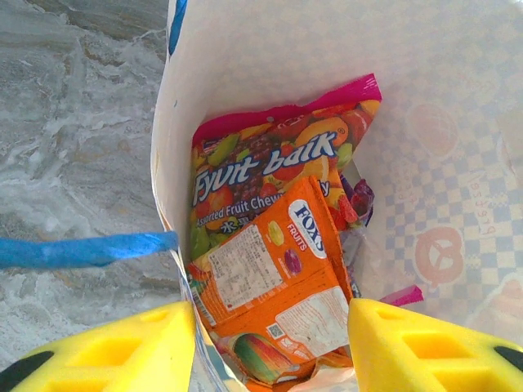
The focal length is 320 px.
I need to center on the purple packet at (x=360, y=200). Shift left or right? right
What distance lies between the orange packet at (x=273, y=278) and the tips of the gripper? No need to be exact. 14 cm
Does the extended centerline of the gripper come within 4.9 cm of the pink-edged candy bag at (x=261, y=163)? yes
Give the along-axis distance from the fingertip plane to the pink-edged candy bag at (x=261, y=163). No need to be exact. 20 cm
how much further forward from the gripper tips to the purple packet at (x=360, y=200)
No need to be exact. 23 cm
